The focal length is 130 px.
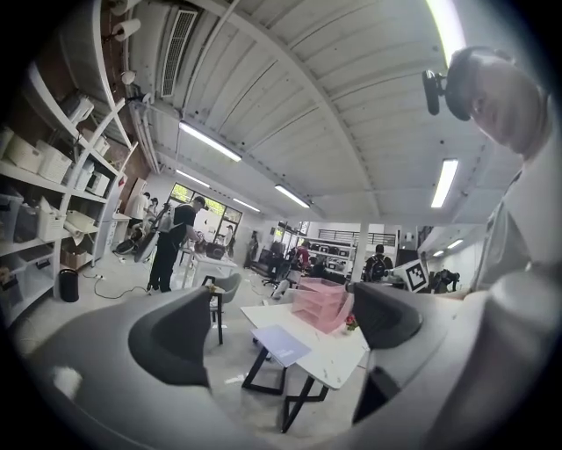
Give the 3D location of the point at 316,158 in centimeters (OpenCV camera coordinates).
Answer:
(59.2, -117.7, 225.4)

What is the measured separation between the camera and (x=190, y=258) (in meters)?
1.918

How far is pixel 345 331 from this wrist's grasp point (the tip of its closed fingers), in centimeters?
96.5

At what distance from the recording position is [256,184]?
3930 mm

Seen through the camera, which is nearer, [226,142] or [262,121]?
[262,121]

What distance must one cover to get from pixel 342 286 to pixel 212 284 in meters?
1.457

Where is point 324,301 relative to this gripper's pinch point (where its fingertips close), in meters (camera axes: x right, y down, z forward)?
(0.247, 0.455, 0.638)

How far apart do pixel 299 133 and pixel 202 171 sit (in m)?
3.331

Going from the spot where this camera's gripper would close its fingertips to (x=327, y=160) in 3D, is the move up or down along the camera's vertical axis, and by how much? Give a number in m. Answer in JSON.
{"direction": "up", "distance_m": 1.183}

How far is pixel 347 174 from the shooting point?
240.5cm

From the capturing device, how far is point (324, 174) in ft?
8.654

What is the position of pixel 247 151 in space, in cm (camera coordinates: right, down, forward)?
(-77.9, -148.4, 251.0)

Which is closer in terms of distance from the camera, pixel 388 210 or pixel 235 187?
pixel 388 210

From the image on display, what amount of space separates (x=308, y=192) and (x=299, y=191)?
0.922 ft

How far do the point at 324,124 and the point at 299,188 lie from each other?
6.722 feet

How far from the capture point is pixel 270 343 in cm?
47.1

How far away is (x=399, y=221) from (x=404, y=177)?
71.63 inches

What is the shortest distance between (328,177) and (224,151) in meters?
2.146

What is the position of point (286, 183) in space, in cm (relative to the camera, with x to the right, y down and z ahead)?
(6.1, -104.8, 343.2)

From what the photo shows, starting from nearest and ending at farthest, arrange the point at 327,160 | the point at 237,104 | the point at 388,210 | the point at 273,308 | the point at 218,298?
the point at 273,308 < the point at 218,298 < the point at 237,104 < the point at 327,160 < the point at 388,210

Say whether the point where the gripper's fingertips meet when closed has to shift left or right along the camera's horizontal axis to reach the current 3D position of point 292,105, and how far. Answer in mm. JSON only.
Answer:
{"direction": "right", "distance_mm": 101}

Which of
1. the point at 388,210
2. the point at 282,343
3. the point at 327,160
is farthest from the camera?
the point at 388,210

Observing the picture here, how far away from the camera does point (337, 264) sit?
3.536m

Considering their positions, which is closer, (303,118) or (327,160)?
(303,118)

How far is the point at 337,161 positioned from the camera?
2.144 meters

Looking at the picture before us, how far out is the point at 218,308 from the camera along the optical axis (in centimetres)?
106.5

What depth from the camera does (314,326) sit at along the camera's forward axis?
0.716 m
